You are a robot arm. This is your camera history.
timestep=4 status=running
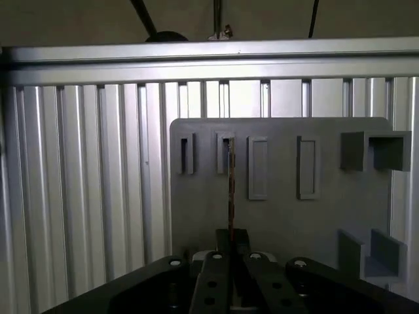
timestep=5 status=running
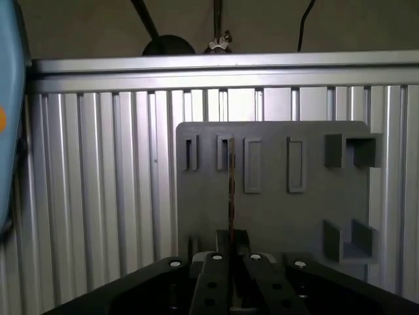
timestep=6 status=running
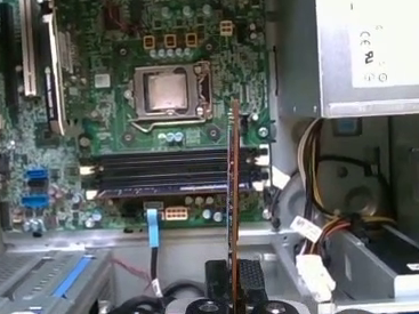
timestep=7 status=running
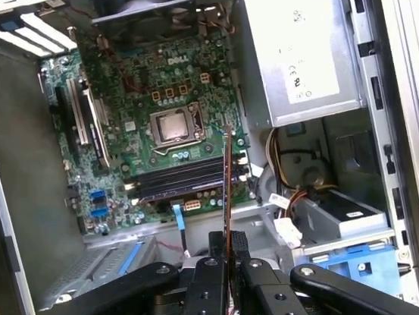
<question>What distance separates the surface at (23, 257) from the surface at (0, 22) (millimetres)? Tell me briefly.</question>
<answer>It comes to 217 mm.</answer>
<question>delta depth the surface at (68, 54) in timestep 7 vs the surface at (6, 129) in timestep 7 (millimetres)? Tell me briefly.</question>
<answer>Roughly 84 mm farther from the camera.</answer>
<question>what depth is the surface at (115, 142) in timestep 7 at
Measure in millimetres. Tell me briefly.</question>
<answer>357 mm or so.</answer>
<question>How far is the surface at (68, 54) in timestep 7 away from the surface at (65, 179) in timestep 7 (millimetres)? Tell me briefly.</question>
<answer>Straight line: 166 mm.</answer>
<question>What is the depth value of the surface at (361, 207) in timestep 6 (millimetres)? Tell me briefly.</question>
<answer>Maybe 416 mm.</answer>
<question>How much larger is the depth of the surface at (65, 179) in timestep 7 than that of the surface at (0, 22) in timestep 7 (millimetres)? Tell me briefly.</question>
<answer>The surface at (65, 179) in timestep 7 is farther by 139 mm.</answer>
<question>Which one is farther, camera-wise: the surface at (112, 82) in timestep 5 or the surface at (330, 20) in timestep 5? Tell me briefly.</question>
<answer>I think the surface at (330, 20) in timestep 5.</answer>
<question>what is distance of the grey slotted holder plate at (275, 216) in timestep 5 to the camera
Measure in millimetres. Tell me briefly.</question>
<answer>Close to 282 mm.</answer>
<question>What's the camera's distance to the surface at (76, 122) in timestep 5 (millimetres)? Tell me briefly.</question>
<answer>About 287 mm.</answer>
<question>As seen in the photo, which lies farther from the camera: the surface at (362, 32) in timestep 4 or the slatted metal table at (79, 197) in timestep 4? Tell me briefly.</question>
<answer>The farther one is the surface at (362, 32) in timestep 4.</answer>
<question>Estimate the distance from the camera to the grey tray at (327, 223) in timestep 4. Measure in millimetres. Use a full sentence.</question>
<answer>The grey tray at (327, 223) in timestep 4 sits about 245 mm away.</answer>
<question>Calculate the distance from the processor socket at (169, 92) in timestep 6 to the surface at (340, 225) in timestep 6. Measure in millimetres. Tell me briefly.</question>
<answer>approx 179 mm</answer>
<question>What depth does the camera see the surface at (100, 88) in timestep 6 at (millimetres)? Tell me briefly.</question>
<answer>Somewhere near 393 mm.</answer>
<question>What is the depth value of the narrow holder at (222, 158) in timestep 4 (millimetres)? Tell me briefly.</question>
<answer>I'd estimate 234 mm.</answer>
